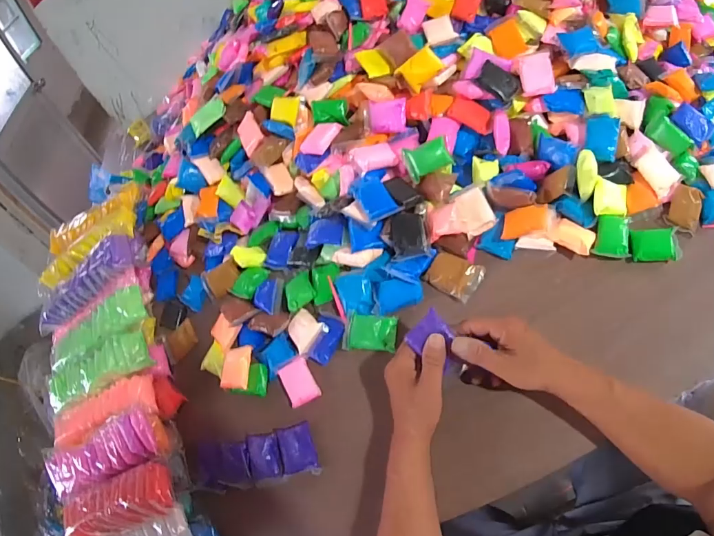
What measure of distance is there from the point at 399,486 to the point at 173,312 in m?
0.480

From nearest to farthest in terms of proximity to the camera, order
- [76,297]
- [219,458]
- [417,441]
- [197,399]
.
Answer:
1. [417,441]
2. [219,458]
3. [197,399]
4. [76,297]

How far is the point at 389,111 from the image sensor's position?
0.589 meters

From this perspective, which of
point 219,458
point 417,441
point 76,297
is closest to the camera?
point 417,441

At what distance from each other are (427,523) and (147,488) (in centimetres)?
33.3

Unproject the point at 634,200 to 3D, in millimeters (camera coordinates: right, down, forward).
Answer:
(367, -82, 469)

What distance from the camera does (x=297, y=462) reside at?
493 millimetres

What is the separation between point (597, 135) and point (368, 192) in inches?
12.87

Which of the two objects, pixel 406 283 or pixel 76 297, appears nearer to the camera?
pixel 406 283

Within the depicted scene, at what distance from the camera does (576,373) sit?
14.47 inches

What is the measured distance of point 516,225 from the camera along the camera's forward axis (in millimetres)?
502

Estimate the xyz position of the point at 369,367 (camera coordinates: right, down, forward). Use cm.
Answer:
(1.3, 12.7, 53.1)

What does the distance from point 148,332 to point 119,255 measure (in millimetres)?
136

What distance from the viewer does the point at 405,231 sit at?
0.547 meters

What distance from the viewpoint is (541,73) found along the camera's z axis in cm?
51.1

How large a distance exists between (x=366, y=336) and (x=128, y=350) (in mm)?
380

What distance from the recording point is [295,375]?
549mm

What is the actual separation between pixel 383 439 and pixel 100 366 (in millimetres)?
468

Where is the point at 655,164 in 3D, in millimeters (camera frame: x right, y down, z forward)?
(392, -130, 445)

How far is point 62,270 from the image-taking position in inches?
27.51

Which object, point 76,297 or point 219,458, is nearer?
point 219,458

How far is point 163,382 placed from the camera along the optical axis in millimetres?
605
